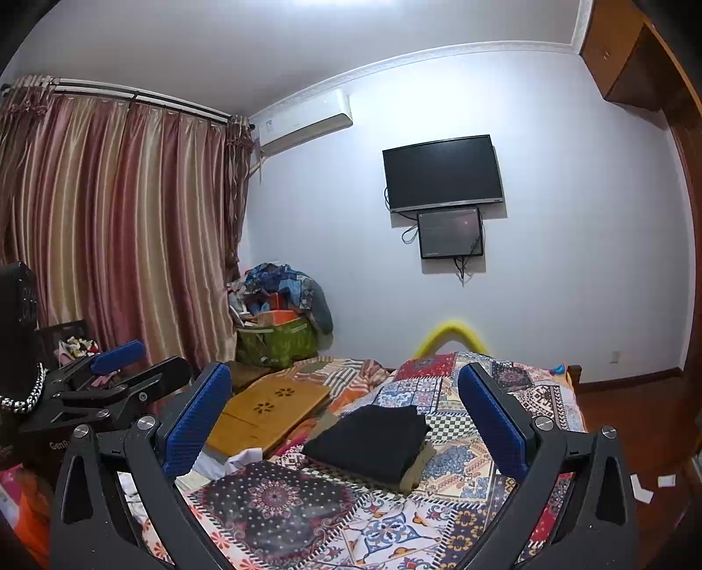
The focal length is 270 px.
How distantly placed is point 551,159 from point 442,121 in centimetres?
76.6

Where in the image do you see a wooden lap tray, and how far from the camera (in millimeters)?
(267,414), 875 millimeters

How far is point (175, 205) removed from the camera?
1.60 m

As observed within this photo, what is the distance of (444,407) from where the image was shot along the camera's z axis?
0.73 meters

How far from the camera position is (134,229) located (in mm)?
1309

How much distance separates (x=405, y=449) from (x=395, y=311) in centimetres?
135.2

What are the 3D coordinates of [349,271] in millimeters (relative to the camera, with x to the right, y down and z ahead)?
(41, -140, 1938)

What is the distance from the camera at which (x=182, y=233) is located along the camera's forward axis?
164.9 centimetres

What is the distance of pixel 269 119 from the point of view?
1943mm

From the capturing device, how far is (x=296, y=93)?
1.93m

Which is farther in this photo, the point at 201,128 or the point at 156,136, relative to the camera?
the point at 201,128

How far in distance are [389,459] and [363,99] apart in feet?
7.10

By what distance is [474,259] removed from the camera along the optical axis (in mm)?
1527

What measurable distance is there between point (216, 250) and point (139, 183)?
0.82 meters

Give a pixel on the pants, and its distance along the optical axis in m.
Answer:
(370, 440), 0.549 m

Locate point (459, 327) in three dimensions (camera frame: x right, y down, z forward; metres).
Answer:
(0.734, 0.235, 1.607)

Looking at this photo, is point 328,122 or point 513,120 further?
point 328,122

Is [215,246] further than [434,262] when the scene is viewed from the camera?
Yes

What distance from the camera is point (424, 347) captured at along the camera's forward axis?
173.7 cm
